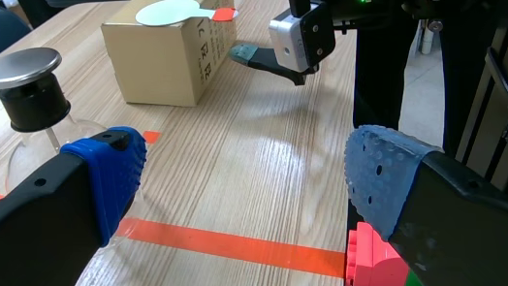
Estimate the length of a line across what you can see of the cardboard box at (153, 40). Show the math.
Physical size ≈ 13.0 cm
Edge pixels: (117, 12), (208, 83)
Size in the image = √((208 − 117)² + (83 − 12)²) = 115 px
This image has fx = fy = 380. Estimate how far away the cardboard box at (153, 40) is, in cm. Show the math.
Depth = focal length × physical size ÷ size in the image = 380 × 13.0 ÷ 115 = 43.0 cm
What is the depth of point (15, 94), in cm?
23.1
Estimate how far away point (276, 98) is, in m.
0.435
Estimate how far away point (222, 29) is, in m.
0.501
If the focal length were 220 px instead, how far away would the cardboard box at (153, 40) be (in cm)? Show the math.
Depth = focal length × physical size ÷ size in the image = 220 × 13.0 ÷ 115 = 24.9 cm
